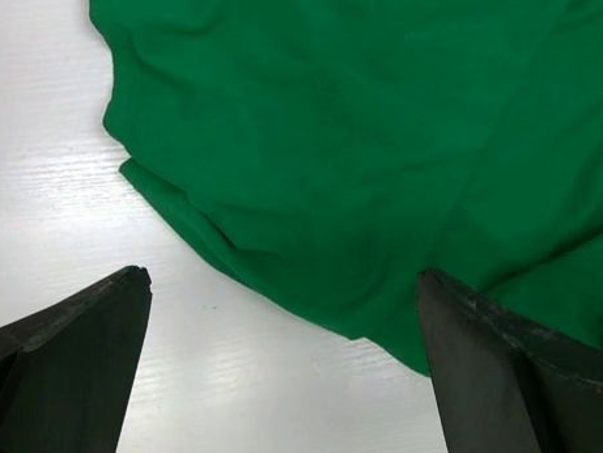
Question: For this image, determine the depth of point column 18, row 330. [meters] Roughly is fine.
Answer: 0.10

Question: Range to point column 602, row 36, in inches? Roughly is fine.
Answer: 15

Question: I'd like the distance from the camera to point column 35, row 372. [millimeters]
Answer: 88

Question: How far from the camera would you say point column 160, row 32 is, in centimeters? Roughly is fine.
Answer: 33

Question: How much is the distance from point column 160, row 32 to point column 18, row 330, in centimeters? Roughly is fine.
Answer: 28

